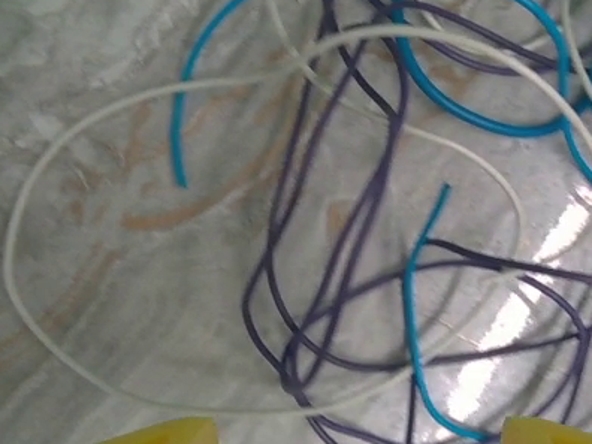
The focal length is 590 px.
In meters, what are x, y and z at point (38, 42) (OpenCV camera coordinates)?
(-0.059, -0.041, 0.140)

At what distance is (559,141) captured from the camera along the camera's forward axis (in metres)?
0.149

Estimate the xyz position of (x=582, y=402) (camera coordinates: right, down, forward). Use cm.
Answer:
(7.7, 4.9, 15.0)

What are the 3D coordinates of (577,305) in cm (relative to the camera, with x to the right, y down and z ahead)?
(7.5, 2.2, 15.0)

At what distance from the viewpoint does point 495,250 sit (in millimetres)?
148

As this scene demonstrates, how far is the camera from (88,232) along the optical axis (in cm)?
14.1

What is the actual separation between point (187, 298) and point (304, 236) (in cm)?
3.1

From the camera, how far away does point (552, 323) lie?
5.90 inches

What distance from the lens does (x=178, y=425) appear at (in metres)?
0.087

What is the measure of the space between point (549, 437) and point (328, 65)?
9.9 centimetres

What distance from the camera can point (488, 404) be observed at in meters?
0.149

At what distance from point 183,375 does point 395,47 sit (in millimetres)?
95

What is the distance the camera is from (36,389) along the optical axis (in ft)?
0.463

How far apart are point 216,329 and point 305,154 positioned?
48mm

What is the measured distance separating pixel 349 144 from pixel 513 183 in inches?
1.74

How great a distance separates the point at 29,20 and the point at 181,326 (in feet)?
0.258

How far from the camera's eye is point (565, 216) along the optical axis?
149 millimetres

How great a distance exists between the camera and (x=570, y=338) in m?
0.146
